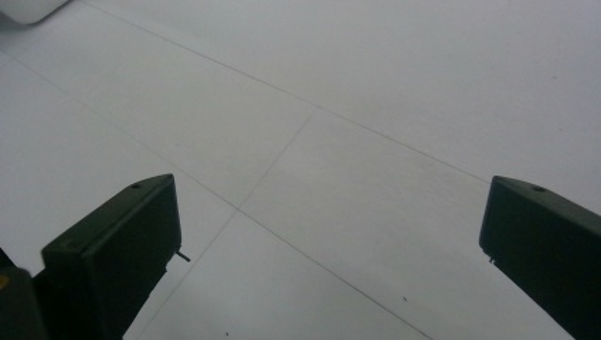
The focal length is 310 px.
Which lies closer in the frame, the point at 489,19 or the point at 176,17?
the point at 489,19

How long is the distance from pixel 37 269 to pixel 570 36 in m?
0.402

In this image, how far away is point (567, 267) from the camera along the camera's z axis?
6.7 centimetres

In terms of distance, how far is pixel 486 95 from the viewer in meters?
0.210

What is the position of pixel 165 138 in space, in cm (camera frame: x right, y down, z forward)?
(-10.2, -2.4, 23.3)

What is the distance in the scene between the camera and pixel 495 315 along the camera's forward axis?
152mm

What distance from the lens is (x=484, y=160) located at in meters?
0.189

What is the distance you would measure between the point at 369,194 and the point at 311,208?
0.120 feet

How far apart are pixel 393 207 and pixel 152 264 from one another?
0.465 feet

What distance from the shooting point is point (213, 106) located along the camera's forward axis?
240 mm

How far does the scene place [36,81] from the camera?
0.285m

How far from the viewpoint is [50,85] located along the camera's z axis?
0.918 feet

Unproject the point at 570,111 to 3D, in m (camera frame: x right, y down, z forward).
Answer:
(0.173, -0.037, 0.196)

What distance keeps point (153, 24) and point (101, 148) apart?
141mm

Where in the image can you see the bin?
(24, 7)

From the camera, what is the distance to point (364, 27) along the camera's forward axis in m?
0.257

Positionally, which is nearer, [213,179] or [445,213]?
[445,213]

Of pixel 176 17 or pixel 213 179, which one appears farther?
pixel 176 17
